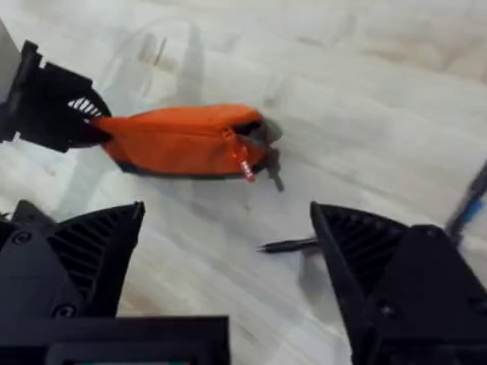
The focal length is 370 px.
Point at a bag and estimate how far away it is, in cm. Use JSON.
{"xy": [198, 142], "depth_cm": 39.0}
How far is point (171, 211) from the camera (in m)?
0.489
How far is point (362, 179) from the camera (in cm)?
38.3
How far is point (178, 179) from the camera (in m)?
0.492
